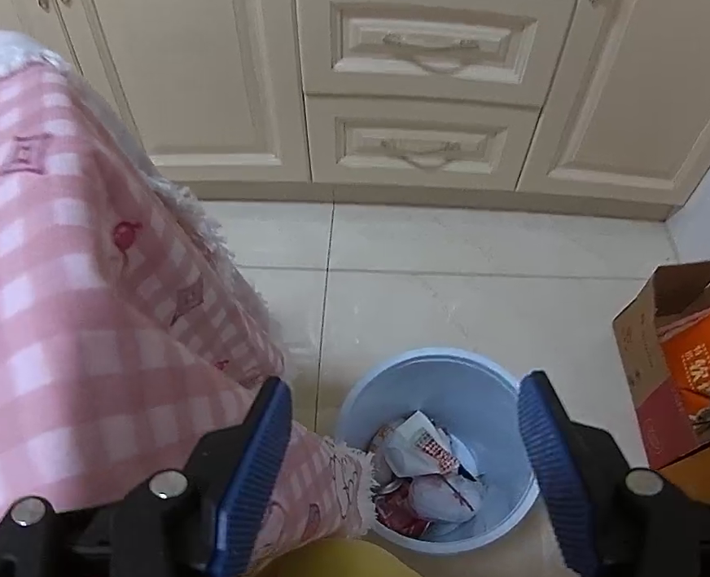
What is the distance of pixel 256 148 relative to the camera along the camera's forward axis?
0.913m

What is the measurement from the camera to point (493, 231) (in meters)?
1.022

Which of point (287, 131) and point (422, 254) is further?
point (422, 254)

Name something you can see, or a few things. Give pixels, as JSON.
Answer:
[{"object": "bin", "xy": [513, 497]}]

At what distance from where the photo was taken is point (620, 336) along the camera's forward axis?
857mm

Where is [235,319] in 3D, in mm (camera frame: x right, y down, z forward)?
(-80, 21, 330)

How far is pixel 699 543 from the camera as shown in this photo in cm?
6.1

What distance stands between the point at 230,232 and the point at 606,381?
81.2 centimetres

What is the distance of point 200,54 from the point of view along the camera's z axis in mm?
725

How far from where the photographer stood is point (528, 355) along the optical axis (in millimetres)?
887

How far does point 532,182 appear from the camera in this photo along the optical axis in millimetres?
942

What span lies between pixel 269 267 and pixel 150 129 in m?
0.365

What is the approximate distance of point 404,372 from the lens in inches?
24.70

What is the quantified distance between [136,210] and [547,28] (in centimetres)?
67.7

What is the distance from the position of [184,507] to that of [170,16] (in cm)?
78.3

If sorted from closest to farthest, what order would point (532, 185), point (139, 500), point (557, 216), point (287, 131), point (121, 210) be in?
point (139, 500) < point (121, 210) < point (287, 131) < point (532, 185) < point (557, 216)

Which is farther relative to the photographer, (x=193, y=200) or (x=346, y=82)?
(x=346, y=82)

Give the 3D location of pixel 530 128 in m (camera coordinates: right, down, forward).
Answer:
(0.309, -0.283, 0.818)
